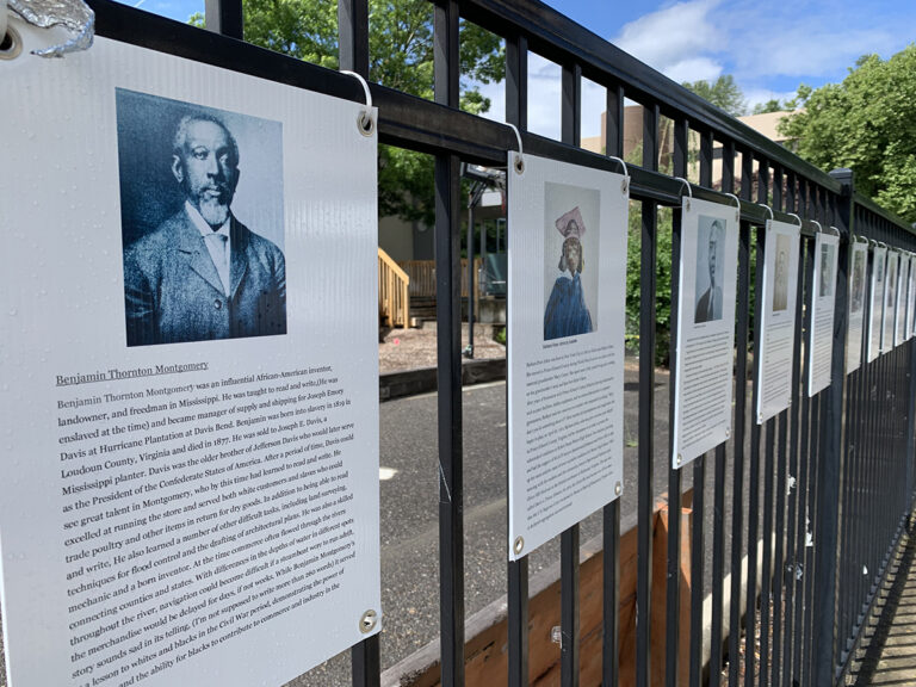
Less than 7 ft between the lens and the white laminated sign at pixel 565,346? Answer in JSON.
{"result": true}
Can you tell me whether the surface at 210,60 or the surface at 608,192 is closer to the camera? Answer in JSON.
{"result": "surface at 210,60"}
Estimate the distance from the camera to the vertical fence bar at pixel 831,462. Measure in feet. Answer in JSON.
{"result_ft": 8.7}
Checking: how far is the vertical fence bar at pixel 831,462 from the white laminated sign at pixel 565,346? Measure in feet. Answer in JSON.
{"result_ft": 5.2}
